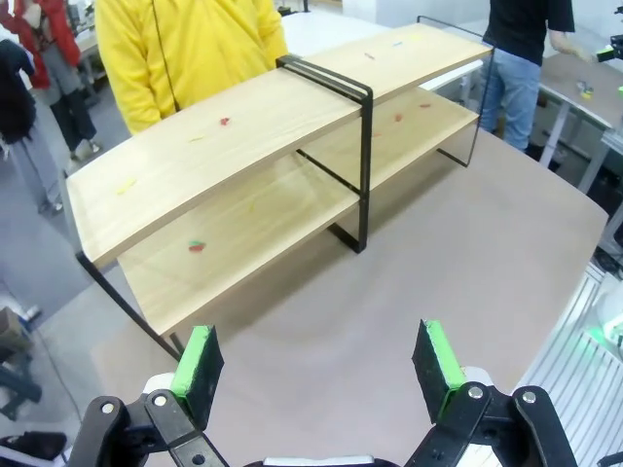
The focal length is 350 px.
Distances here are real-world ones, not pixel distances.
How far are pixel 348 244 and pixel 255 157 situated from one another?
1.233 ft

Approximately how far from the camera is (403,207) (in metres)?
0.793

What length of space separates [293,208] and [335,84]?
221 mm

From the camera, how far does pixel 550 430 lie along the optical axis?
6.8 cm

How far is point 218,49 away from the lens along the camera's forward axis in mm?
765

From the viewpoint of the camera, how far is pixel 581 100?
1.280 metres

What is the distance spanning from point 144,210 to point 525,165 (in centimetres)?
94.9

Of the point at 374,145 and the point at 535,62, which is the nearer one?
the point at 374,145

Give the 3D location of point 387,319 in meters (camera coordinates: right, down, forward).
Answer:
(0.141, 0.149, 0.628)

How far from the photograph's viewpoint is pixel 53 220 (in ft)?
6.400

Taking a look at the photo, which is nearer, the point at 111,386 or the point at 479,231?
the point at 111,386

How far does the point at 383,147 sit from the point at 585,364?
707 mm

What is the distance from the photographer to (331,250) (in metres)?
0.735

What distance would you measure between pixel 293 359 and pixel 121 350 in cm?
35.2

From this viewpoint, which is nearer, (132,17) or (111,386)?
(111,386)

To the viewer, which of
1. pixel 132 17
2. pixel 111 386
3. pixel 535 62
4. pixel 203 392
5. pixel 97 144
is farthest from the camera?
pixel 97 144

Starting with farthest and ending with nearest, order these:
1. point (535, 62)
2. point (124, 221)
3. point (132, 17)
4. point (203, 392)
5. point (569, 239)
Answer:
point (535, 62) → point (569, 239) → point (132, 17) → point (124, 221) → point (203, 392)

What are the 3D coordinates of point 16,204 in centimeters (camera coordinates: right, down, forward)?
(-237.2, -27.2, 211.9)

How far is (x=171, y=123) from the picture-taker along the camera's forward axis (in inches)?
18.91

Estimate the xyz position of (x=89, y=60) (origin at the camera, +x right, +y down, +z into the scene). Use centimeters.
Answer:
(-229.1, -183.5, 280.3)

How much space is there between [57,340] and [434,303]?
170.6cm

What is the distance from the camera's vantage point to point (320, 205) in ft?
1.958

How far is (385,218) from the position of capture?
77.6cm
